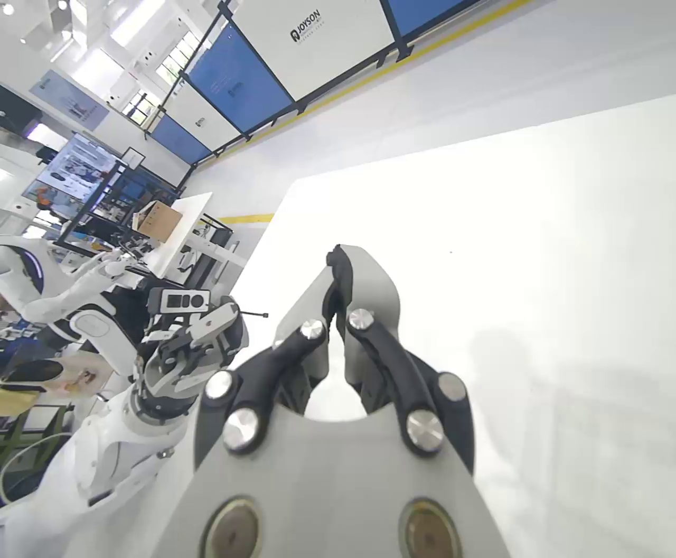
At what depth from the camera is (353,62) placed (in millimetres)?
2235

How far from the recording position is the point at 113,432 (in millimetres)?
260

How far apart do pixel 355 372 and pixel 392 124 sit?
1.986 metres

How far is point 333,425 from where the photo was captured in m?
0.060

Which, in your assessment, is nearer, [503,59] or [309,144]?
[503,59]

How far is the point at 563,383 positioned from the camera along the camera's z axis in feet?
0.747

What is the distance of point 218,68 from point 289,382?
3.760 meters

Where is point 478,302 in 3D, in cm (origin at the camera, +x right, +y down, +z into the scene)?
(15.8, 5.3, 30.0)

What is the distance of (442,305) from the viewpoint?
1.064 feet

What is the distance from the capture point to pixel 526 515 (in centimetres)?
20.3

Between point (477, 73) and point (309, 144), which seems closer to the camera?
point (477, 73)

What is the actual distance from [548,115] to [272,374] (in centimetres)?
155.9

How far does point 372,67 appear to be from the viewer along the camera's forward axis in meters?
2.270

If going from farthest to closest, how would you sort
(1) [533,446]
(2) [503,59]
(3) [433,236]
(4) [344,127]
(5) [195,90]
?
1. (5) [195,90]
2. (4) [344,127]
3. (2) [503,59]
4. (3) [433,236]
5. (1) [533,446]

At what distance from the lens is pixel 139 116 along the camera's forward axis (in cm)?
385.7

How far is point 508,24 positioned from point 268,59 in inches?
84.92

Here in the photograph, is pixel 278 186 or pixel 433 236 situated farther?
pixel 278 186

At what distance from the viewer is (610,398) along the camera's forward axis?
0.207m

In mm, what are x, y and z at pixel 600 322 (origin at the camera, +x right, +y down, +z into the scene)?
(241, 60, 231)

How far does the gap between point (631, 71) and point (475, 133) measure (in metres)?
0.599

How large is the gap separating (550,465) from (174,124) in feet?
16.854

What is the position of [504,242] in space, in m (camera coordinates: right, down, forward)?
(0.199, -0.026, 0.312)

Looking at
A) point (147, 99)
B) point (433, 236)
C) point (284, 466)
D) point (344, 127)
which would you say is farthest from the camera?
point (147, 99)
